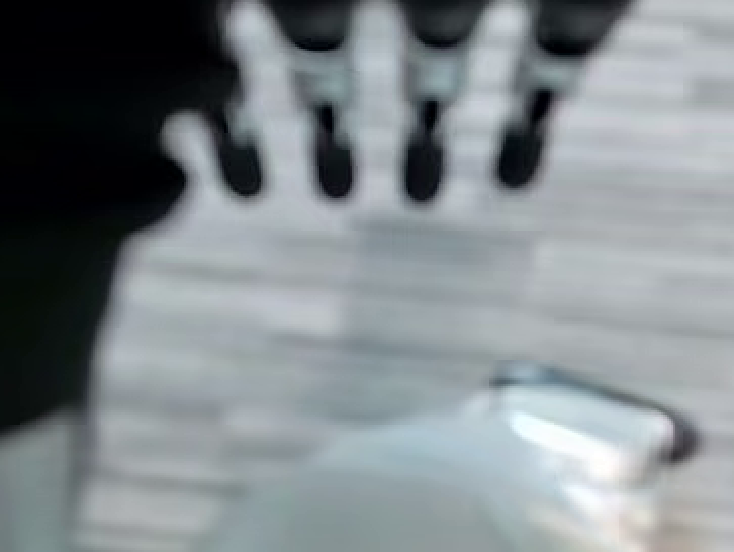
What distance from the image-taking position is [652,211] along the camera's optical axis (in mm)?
643

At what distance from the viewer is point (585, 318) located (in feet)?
2.065

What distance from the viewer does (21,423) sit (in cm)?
16.4

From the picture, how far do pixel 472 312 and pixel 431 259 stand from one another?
0.069m

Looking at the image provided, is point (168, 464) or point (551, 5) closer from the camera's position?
point (551, 5)

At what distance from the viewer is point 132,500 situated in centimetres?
64.7

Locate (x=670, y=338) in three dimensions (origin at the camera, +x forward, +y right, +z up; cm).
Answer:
(61.9, 30.2, -6.2)

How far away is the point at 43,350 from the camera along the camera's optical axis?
15.2 centimetres

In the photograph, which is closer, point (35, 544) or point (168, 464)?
point (35, 544)

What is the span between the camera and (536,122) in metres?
0.186

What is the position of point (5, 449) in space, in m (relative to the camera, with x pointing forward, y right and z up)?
(0.190, -0.105, -0.051)

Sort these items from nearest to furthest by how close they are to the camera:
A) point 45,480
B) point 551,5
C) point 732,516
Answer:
point 551,5 < point 45,480 < point 732,516

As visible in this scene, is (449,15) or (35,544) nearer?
(449,15)

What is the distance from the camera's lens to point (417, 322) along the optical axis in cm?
64.8

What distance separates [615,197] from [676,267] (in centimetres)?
9.4

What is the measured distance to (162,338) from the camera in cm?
67.5

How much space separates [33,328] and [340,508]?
100 mm

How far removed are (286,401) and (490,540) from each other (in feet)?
1.542

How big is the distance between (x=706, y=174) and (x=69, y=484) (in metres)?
0.645

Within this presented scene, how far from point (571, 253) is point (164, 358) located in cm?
43.4

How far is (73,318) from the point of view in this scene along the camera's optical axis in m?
0.150

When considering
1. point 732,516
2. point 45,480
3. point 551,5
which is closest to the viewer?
point 551,5

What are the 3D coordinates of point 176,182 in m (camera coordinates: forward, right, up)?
(0.139, -0.040, 0.020)
